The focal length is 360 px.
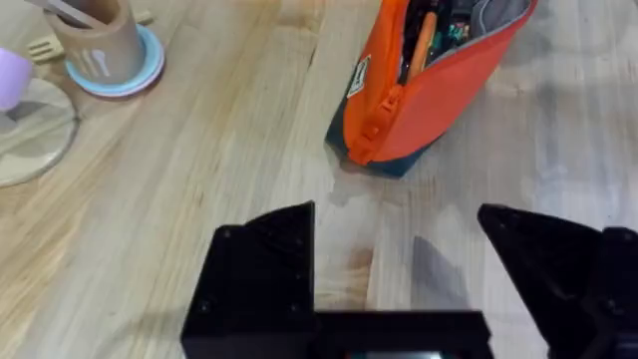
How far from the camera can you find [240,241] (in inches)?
5.19

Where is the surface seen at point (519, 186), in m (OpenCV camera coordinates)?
(0.183, 0.003, 0.326)

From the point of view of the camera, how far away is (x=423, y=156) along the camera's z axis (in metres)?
0.329

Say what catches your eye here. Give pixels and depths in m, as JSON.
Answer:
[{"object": "bag", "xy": [439, 95], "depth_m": 0.262}]

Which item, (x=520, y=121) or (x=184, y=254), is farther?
(x=520, y=121)

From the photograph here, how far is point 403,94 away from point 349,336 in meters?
0.188

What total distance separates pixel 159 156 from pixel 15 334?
15.7cm

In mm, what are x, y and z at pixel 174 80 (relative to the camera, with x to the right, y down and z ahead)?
(-131, -96, 338)

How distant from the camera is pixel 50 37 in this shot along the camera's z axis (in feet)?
1.109

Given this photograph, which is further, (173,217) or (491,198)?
(491,198)

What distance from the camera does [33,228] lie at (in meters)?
0.276

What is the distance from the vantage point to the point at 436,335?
91 millimetres

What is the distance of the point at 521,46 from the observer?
0.391 metres

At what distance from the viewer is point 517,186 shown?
12.81 inches

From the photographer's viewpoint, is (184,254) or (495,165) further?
(495,165)

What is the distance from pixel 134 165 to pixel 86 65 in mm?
87

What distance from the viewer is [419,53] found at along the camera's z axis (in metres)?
0.313

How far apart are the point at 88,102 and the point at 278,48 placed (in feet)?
0.592
